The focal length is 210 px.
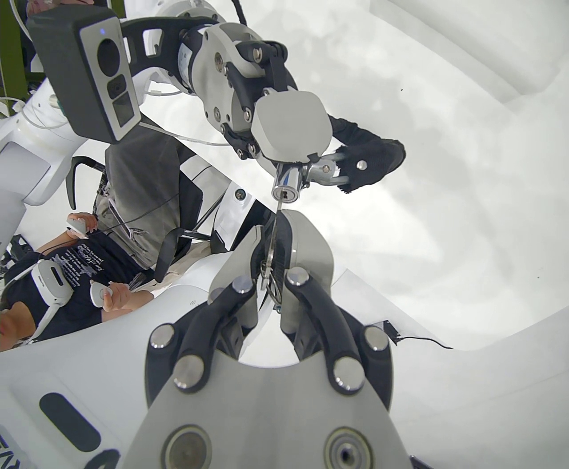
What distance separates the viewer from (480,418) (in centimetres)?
124.2

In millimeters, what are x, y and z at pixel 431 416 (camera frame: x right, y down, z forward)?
(1140, 1396, 1404)

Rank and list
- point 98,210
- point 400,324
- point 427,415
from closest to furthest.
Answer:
point 98,210 → point 400,324 → point 427,415

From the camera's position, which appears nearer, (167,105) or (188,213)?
(167,105)

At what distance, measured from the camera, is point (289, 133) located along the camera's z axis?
0.123 meters

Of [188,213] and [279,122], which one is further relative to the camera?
[188,213]

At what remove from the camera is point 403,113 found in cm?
31.0

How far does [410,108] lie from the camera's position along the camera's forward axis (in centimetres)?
30.4

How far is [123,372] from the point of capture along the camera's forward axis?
23.4 centimetres

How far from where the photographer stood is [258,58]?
0.129 m

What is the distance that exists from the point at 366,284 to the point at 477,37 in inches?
44.77

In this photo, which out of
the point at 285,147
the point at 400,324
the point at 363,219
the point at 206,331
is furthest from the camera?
the point at 400,324

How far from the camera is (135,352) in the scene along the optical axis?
0.266 meters

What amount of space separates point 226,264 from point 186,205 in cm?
78.4

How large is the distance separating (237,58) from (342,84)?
0.867 feet

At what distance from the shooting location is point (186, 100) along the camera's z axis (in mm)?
452

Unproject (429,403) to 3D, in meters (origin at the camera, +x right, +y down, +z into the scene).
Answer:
(1.074, 1.248, 1.365)

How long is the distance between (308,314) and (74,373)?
284 millimetres

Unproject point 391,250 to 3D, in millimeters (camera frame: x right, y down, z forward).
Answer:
(222, 47, 406)

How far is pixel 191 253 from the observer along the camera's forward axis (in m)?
1.004

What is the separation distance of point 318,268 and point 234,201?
79.5 cm

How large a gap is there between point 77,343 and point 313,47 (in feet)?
1.728

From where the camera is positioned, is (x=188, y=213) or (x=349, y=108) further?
(x=188, y=213)
